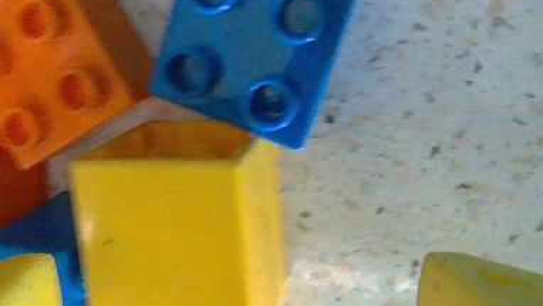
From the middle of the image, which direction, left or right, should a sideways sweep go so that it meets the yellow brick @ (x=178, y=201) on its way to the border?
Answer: left
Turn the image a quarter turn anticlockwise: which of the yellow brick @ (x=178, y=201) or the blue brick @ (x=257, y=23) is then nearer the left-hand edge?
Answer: the blue brick
